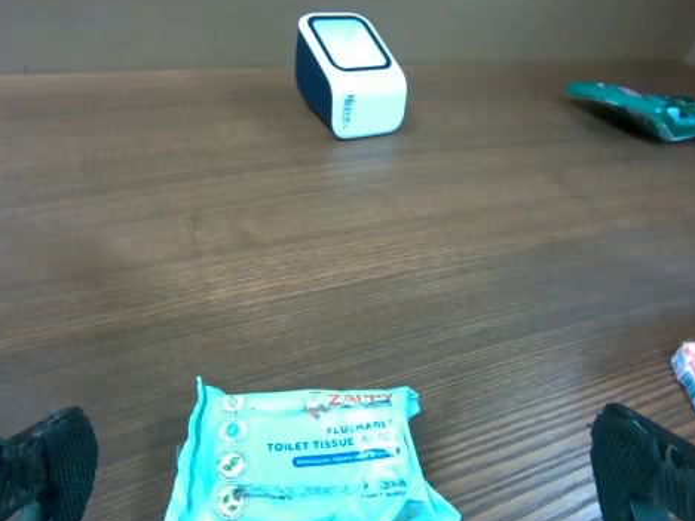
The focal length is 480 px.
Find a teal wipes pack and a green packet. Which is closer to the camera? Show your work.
Teal wipes pack: at (300, 456), depth ≈ 22.0 cm
Green packet: at (676, 118), depth ≈ 61.7 cm
Depths: 22.0 < 61.7
Answer: teal wipes pack
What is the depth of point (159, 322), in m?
0.299
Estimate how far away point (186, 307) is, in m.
0.311
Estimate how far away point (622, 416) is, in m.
0.087
